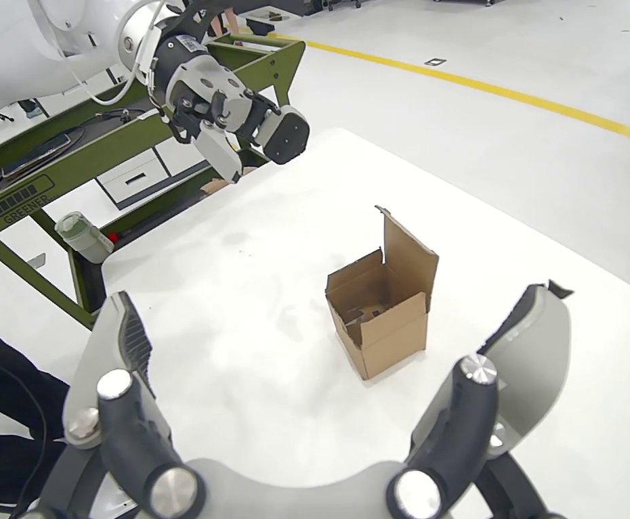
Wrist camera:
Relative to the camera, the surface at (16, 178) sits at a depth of 65.8 centimeters.
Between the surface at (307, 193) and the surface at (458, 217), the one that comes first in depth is the surface at (458, 217).
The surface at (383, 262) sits 38.3 centimeters from the camera.
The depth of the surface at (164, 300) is 53.3 centimeters.
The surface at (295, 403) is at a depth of 37.9 centimeters.
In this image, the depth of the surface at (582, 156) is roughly 144.6 centimeters.
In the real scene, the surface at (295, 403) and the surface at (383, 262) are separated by 19.6 centimeters, point to point.
